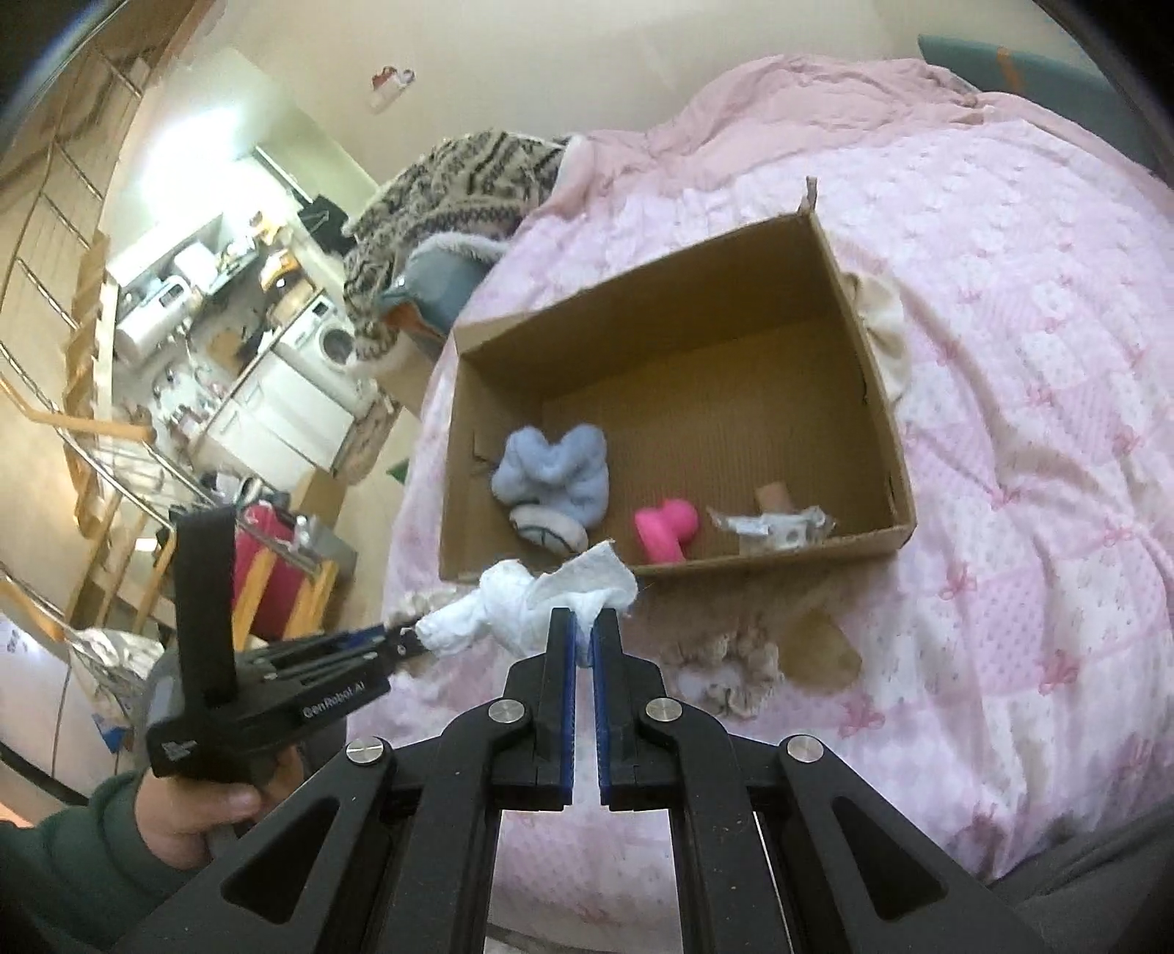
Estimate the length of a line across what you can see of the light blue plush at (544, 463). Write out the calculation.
Real size ≈ 8.0 cm
Opposite edges: (504, 452), (608, 482)
Size in pixels = sqrt((608 - 504)^2 + (482 - 452)^2) = 108 px
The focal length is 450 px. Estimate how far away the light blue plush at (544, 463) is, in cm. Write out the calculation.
Depth = focal length * real size / size in pixels = 450 * 8.0 / 108 = 33.3 cm
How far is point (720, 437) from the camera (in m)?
0.309
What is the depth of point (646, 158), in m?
1.060
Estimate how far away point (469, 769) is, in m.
0.063
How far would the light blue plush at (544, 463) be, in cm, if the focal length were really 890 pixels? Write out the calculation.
Depth = focal length * real size / size in pixels = 890 * 8.0 / 108 = 65.9 cm
